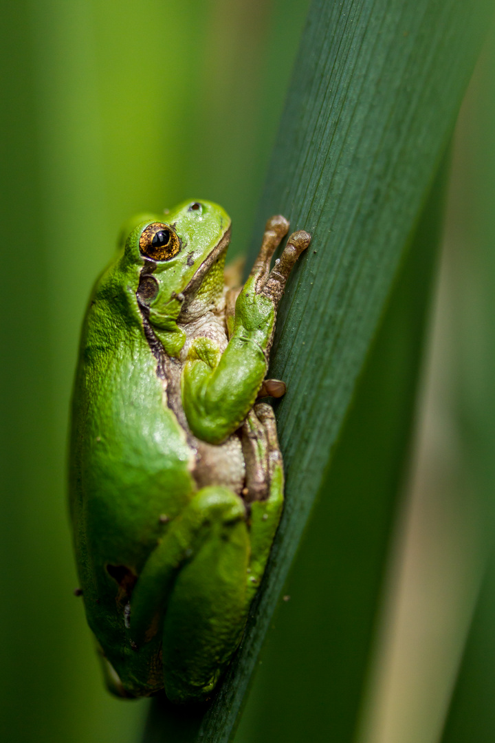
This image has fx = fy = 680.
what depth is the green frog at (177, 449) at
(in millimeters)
52 mm
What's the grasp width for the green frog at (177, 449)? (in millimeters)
16 mm
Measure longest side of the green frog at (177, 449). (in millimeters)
38 mm
